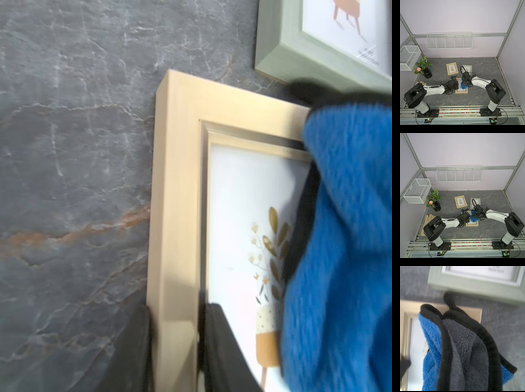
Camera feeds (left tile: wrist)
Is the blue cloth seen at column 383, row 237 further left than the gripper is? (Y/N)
N
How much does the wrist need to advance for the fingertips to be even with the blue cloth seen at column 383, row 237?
approx. 0.7 cm
